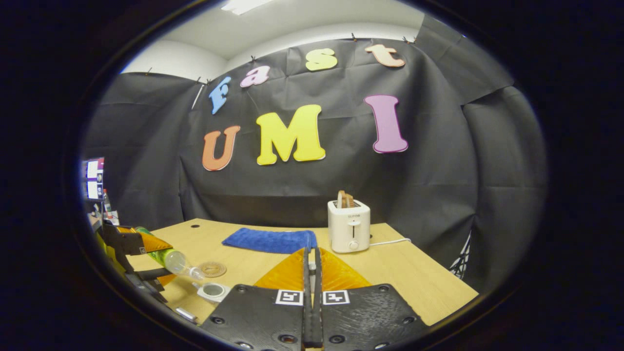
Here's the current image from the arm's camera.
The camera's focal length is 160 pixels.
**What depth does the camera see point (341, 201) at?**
Approximately 522 millimetres.

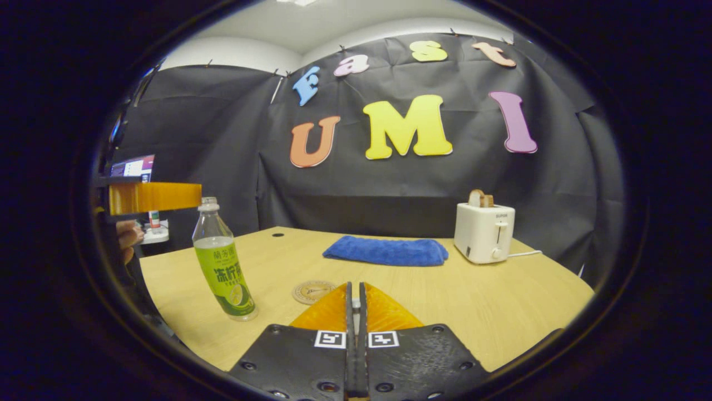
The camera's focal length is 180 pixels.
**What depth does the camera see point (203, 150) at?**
Approximately 857 millimetres.

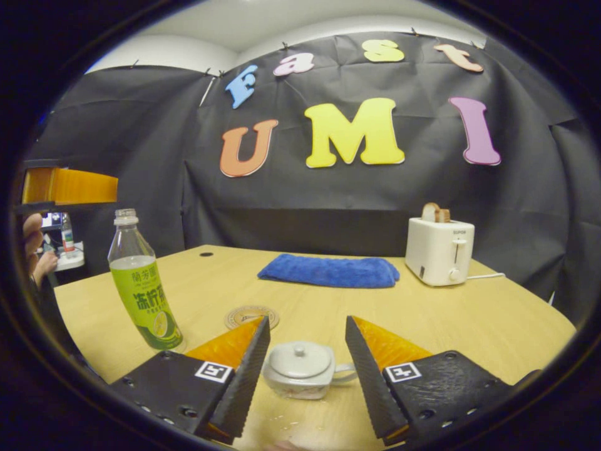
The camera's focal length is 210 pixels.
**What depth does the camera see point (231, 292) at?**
Approximately 396 millimetres.

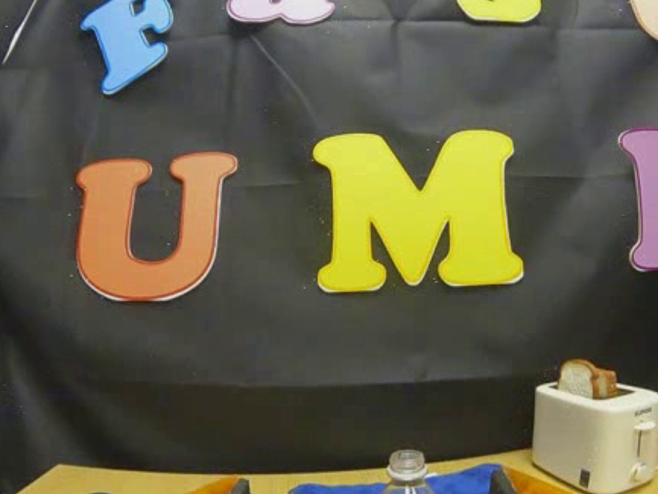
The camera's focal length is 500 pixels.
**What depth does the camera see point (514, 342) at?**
Approximately 695 millimetres.

